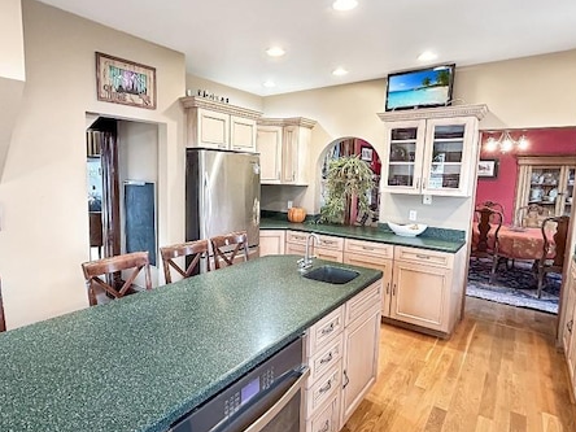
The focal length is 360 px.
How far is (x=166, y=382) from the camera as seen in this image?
1.09m

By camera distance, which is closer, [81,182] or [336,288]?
[336,288]

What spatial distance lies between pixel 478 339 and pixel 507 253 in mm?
2134

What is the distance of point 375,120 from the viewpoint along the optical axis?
4.39 m

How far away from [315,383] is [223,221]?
2218 millimetres

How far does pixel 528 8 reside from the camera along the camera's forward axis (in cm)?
255

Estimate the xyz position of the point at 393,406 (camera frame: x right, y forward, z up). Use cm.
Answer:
(71, 252, -130)

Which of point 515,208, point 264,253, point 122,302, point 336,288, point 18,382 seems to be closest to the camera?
point 18,382

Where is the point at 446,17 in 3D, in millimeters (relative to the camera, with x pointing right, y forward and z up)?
(1122, 2678, 1419)

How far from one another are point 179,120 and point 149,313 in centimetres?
232

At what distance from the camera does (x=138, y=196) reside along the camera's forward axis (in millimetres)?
3726

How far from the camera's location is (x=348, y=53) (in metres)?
3.43

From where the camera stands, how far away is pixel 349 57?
3.53m

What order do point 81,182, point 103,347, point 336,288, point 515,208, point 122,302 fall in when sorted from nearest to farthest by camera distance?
point 103,347, point 122,302, point 336,288, point 81,182, point 515,208

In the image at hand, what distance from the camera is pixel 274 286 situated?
210 cm

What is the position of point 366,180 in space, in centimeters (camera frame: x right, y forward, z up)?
(92, 441, 42)

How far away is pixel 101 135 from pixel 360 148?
378 cm

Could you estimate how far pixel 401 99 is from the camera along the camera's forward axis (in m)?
3.97

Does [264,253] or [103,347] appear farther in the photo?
[264,253]

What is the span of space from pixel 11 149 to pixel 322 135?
11.4 feet

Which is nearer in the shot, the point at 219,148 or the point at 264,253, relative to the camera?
the point at 219,148

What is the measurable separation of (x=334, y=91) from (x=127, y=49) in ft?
8.51

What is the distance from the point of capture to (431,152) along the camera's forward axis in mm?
3767
